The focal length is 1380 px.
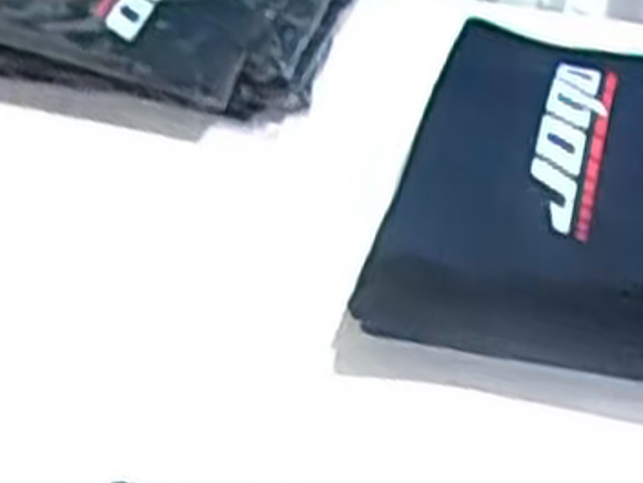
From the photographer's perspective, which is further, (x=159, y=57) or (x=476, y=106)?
(x=159, y=57)

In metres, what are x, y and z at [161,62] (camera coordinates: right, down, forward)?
(-0.124, -0.140, 1.097)

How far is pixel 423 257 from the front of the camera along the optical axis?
899 mm

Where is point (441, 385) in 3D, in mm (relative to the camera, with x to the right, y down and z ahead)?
(77, 92, 886)

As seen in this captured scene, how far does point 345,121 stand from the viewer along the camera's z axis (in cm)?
114.5

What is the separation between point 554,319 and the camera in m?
0.900

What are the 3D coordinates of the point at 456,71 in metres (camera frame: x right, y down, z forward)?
(0.093, -0.118, 0.952)

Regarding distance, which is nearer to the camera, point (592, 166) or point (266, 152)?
point (592, 166)

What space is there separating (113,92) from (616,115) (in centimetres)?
40.3

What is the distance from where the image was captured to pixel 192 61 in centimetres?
109.3

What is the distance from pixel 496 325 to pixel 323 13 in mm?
403

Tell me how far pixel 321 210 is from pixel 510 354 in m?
0.265

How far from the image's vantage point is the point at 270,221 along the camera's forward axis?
1.116 m

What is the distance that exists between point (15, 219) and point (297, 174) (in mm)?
218

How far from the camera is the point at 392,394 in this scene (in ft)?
2.971

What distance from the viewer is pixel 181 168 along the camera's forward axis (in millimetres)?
1110

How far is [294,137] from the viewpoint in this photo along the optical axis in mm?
1126

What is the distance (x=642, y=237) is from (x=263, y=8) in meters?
0.387

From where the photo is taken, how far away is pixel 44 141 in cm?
108.2

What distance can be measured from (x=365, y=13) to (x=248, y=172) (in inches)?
8.09

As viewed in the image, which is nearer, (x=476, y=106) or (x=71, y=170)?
(x=476, y=106)
